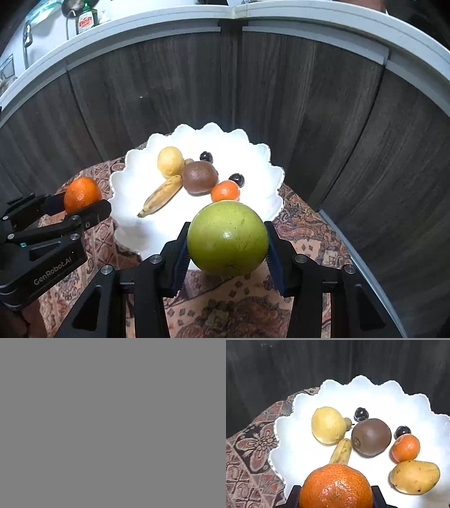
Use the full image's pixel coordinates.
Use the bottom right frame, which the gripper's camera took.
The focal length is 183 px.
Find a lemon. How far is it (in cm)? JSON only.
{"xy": [328, 425], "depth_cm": 27.5}
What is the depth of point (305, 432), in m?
0.291
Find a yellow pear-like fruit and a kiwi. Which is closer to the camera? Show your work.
Yellow pear-like fruit: pixel (415, 476), depth ≈ 22.9 cm
Kiwi: pixel (371, 436), depth ≈ 26.3 cm
Compare the depths: 22.9 < 26.3
Closer to the camera: yellow pear-like fruit
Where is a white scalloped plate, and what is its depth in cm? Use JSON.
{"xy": [435, 432], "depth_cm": 28.1}
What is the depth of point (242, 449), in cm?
30.3
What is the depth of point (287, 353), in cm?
36.3
